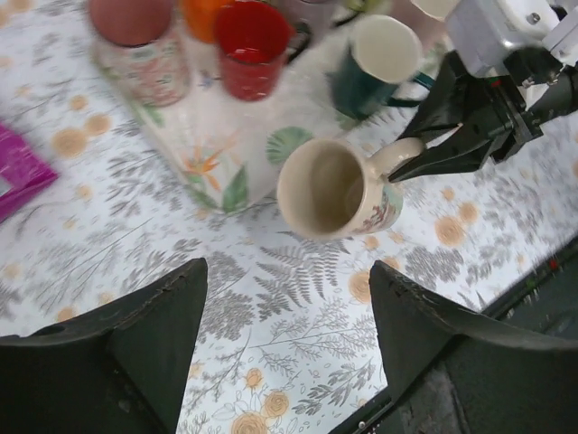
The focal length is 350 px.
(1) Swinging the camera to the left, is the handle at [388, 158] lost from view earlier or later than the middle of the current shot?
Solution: earlier
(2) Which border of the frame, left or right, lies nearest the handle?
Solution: right
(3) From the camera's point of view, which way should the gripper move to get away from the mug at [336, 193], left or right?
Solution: left
